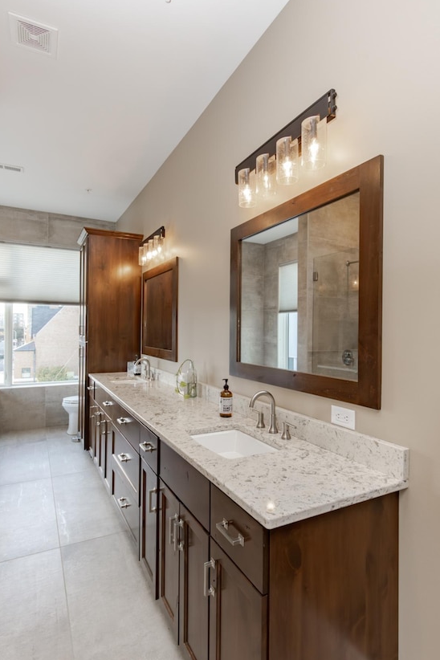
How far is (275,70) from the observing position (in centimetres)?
179

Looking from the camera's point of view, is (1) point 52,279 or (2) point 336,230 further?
(1) point 52,279

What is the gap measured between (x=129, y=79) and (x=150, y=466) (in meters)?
2.30

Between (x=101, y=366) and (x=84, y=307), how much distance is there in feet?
2.23

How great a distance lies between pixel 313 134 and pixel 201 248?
1254 millimetres

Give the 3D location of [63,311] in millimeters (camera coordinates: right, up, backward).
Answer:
(-2230, 260, -5122)

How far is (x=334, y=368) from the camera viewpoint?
4.73 ft

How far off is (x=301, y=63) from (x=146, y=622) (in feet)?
8.79

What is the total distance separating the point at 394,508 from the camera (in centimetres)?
119

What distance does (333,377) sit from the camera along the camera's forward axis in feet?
4.70

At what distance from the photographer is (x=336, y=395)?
4.62 feet

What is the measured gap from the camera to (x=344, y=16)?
140 cm

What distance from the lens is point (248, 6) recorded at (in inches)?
68.2

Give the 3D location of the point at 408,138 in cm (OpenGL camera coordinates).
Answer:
(61, 62, -117)

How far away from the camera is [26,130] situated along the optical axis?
9.32 feet

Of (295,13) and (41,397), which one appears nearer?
(295,13)

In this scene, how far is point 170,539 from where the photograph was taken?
5.13 feet

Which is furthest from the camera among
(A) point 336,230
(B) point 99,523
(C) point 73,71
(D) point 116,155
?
(D) point 116,155

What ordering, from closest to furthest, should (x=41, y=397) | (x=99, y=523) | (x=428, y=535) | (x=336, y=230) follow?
1. (x=428, y=535)
2. (x=336, y=230)
3. (x=99, y=523)
4. (x=41, y=397)

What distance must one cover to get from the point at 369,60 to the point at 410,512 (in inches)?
61.2

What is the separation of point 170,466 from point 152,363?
2.13 m

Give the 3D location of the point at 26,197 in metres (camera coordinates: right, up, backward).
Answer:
(-2.32, 1.59, -4.28)

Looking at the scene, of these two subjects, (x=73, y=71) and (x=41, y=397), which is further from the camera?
(x=41, y=397)
